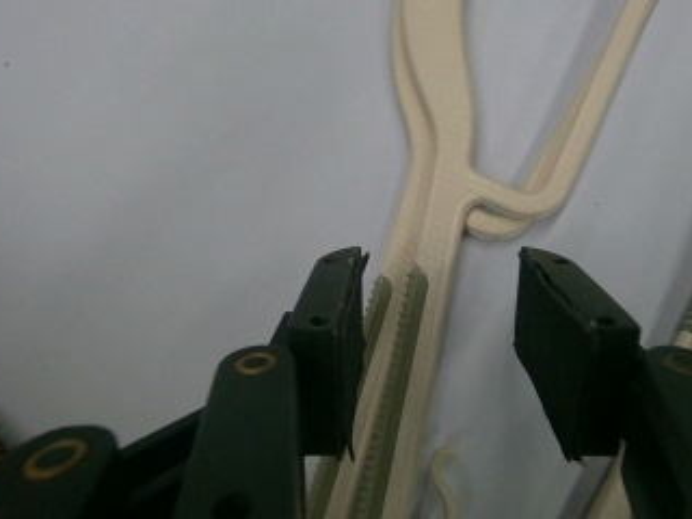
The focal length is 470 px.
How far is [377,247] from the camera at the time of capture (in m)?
0.132

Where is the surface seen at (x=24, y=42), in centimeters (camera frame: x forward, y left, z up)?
(16.6, 10.6, 7.2)

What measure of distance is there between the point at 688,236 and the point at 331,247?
0.097 meters

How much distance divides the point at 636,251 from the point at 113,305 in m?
0.149

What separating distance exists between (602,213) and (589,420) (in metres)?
0.076

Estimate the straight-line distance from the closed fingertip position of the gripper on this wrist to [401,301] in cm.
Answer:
1.5

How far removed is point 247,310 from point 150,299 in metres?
0.030

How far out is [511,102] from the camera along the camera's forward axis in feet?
0.429

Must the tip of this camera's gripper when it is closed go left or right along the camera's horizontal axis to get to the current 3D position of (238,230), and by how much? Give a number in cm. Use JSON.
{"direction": "left", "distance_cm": 5.2}

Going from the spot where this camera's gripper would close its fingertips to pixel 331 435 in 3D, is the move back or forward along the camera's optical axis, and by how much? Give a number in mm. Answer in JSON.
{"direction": "back", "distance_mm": 35}

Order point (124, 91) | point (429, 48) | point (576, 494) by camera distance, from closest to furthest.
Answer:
1. point (576, 494)
2. point (429, 48)
3. point (124, 91)

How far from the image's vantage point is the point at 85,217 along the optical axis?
15.2cm

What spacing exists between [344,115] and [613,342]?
10.3 cm

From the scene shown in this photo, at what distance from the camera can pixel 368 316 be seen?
12.7 cm

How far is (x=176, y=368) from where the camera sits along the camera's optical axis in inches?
5.47

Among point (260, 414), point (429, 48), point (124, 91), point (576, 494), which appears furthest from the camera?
point (124, 91)

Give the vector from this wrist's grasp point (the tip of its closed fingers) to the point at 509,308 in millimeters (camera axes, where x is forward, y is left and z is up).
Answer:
(11, -23, -6)

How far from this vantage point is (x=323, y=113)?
14.2cm

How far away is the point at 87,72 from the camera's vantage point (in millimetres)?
159

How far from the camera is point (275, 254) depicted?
138 mm

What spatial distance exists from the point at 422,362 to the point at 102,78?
135 millimetres

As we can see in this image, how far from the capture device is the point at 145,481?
0.219 ft

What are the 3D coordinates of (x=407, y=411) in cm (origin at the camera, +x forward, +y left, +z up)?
(12.1, -1.6, -4.0)

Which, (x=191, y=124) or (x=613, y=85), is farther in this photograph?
(x=191, y=124)

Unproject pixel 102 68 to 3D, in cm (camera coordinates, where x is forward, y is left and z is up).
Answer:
(15.9, 7.8, 6.2)

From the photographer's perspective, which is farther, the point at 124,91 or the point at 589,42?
the point at 124,91

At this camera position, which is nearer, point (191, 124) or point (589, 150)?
point (589, 150)
